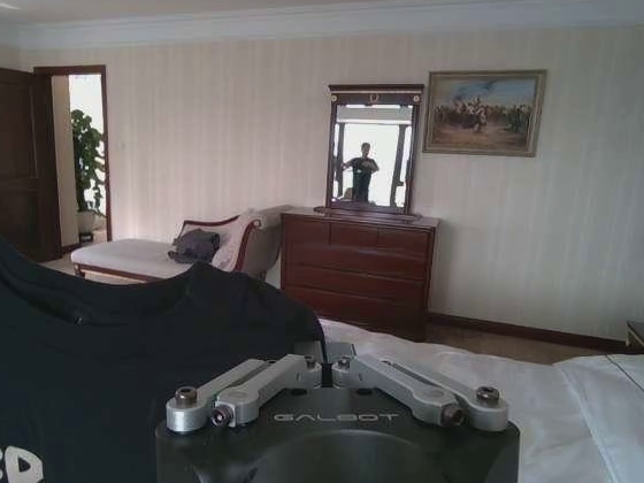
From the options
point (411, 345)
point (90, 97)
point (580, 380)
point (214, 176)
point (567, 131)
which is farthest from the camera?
point (90, 97)

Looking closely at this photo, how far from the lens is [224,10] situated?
379.9 cm

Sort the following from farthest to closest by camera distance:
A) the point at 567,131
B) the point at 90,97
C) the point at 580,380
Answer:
1. the point at 90,97
2. the point at 567,131
3. the point at 580,380

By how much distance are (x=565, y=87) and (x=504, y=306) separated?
1.66 m

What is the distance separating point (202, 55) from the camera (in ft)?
13.18

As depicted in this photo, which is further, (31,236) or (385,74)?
(31,236)

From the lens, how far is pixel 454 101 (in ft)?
11.34

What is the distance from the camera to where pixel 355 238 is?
337.2 centimetres

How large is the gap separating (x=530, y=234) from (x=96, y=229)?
16.116ft

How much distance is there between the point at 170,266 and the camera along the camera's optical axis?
3.64 meters

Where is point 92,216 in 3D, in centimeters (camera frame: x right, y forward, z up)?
(-293.0, 558.1, 31.7)

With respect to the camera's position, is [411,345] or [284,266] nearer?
[411,345]

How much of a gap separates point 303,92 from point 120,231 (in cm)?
243.3

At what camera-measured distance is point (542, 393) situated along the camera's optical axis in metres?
1.51

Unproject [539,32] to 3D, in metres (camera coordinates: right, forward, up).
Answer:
(1.525, 3.233, 1.467)

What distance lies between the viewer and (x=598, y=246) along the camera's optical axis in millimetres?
3353

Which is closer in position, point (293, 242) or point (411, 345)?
point (411, 345)

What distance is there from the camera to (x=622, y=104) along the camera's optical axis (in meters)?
3.17

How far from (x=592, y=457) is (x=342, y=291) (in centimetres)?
235.5

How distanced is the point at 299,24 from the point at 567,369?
3223 mm

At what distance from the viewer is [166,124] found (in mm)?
4255

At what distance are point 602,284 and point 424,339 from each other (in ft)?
4.44

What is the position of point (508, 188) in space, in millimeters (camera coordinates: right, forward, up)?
(1404, 3466, 403)
